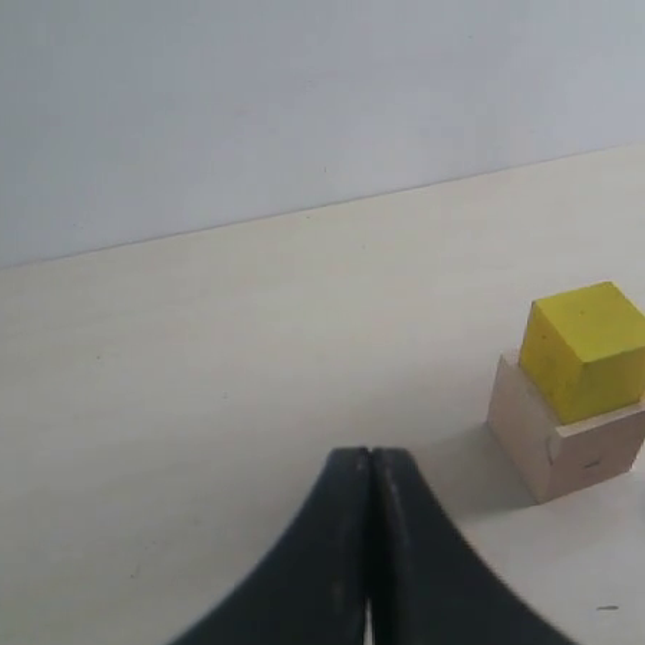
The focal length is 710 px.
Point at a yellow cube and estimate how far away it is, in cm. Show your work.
Pixel: (591, 352)
Endpoints: (573, 290), (610, 409)
Apparent size = √((610 - 573)² + (409 - 290)²) = 125 px
True size ≈ 8.1 cm
Distance = focal length × true size / apparent size = 710 × 8.1 / 125 = 46.0 cm
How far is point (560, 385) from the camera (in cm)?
44.9
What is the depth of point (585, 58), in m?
0.77
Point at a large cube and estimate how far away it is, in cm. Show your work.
Pixel: (562, 458)
Endpoints: (488, 414), (632, 463)
Apparent size = √((632 - 488)² + (463 - 414)²) = 152 px
True size ≈ 10.8 cm
Distance = focal length × true size / apparent size = 710 × 10.8 / 152 = 50.4 cm
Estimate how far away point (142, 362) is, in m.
0.60
